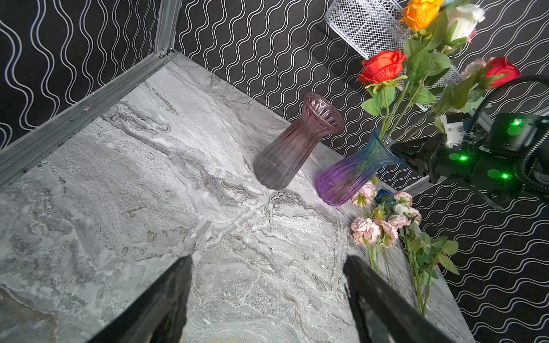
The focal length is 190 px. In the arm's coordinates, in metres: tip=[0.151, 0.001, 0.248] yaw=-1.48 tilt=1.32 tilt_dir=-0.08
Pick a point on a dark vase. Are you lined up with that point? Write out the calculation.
Dark vase: pixel (279, 162)
Spot straight below the gripper: (167, 333)
Gap right in the image ~ 0.121 m
Gap up in the image ~ 0.274 m
Image right, in the arm's axes = (cos(yaw), sin(yaw)) = (cos(-1.48), sin(-1.48)) = (0.091, -0.996)
Image up, in the arm's axes = (-sin(yaw), cos(yaw)) = (0.996, 0.091)
Move = gap right * image right + gap up * image up = 0.121 * (0.091, -0.996) + 0.274 * (0.996, 0.091) = (0.284, -0.096) m
New position = tip + move = (0.151, 0.001) + (0.284, -0.096) = (0.435, -0.095) m
Distance to move = sqrt(0.284**2 + (-0.096)**2) = 0.300 m
Lined up (within 0.02 m)? 0.300 >= 0.02, so no
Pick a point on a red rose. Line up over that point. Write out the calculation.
Red rose: pixel (384, 66)
Spot straight below the gripper: (167, 333)
Gap right in the image ~ 0.203 m
Gap up in the image ~ 0.350 m
Image right, in the arm's axes = (cos(yaw), sin(yaw)) = (cos(-1.48), sin(-1.48)) = (0.091, -0.996)
Image up, in the arm's axes = (-sin(yaw), cos(yaw)) = (0.996, 0.091)
Move = gap right * image right + gap up * image up = 0.203 * (0.091, -0.996) + 0.350 * (0.996, 0.091) = (0.367, -0.170) m
New position = tip + move = (0.151, 0.001) + (0.367, -0.170) = (0.518, -0.169) m
Distance to move = sqrt(0.367**2 + (-0.170)**2) = 0.404 m
Already lined up (within 0.02 m)? 0.404 >= 0.02, so no
